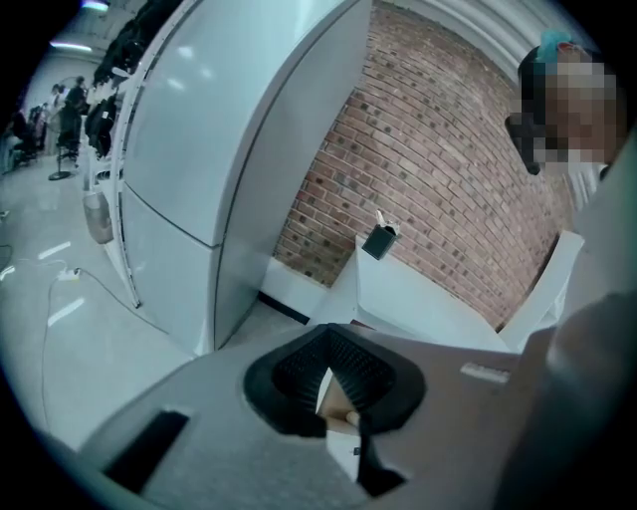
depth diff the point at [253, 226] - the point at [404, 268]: -0.29 meters
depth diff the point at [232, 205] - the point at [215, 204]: 0.04 meters
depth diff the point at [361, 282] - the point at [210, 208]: 0.11 meters
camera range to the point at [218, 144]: 0.20 meters
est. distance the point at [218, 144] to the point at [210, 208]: 0.12 meters
